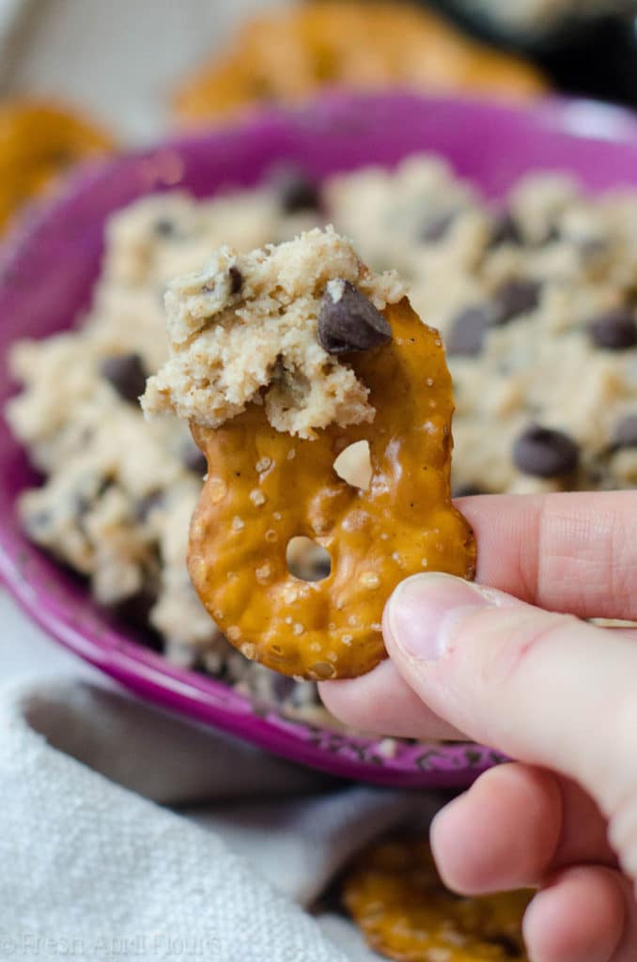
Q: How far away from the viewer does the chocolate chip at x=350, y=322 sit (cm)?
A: 20.7 cm.
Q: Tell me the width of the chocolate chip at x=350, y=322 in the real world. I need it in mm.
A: 10 mm.
